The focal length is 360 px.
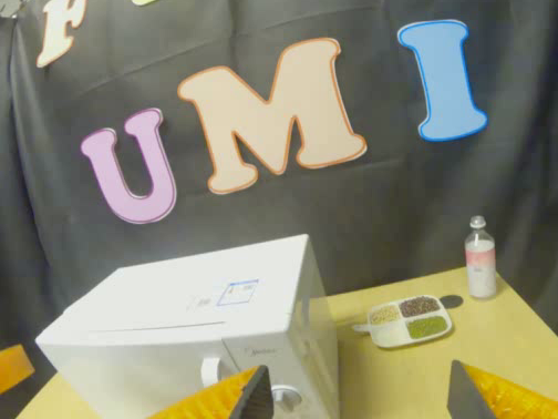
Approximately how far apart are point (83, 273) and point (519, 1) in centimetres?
156.0

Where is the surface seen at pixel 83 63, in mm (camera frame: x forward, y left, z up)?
(870, 617, 488)

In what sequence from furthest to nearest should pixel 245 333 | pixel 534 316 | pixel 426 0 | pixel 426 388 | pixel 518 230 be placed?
pixel 518 230 → pixel 426 0 → pixel 534 316 → pixel 426 388 → pixel 245 333

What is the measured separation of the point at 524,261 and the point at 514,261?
1.53 inches

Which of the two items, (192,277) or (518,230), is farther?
(518,230)

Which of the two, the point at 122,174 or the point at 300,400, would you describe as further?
the point at 122,174

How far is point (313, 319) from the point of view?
1.681 ft

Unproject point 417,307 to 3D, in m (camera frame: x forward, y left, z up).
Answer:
(0.717, -0.302, -0.249)

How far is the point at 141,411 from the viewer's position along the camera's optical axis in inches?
18.20

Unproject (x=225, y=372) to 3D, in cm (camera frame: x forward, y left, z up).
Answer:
(39.5, 7.6, -22.5)

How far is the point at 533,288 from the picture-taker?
0.802 meters

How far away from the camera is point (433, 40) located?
0.680 meters

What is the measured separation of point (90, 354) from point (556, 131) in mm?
1133

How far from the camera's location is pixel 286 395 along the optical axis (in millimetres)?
393

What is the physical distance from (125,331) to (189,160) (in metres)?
0.545

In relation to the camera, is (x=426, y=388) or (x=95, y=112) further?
(x=95, y=112)

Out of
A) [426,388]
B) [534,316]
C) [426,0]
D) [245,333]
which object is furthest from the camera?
[426,0]

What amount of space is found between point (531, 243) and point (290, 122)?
2.389 feet

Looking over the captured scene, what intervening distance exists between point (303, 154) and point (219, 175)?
0.700 ft

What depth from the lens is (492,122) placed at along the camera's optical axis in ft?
2.353

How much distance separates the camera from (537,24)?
0.596 metres

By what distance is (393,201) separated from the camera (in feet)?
2.665

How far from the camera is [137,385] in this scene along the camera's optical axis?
442mm
